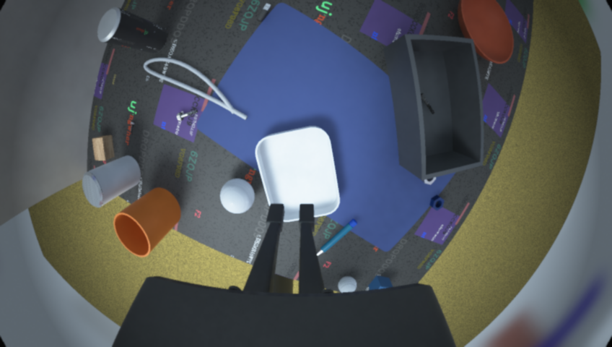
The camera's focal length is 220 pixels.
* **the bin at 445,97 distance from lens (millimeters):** 312
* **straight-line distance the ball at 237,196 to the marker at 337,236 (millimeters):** 195
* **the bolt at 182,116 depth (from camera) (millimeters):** 314
